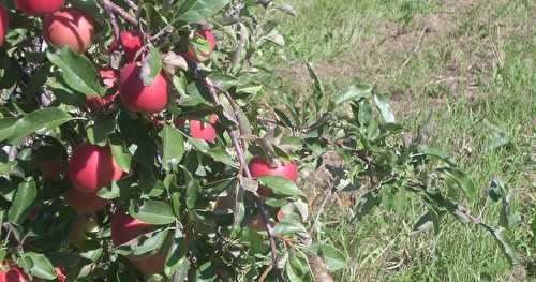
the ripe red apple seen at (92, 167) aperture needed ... 0.08 m
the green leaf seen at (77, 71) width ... 0.04 m
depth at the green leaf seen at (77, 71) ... 1.54 m
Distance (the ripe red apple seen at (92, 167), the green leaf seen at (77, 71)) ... 0.15 m
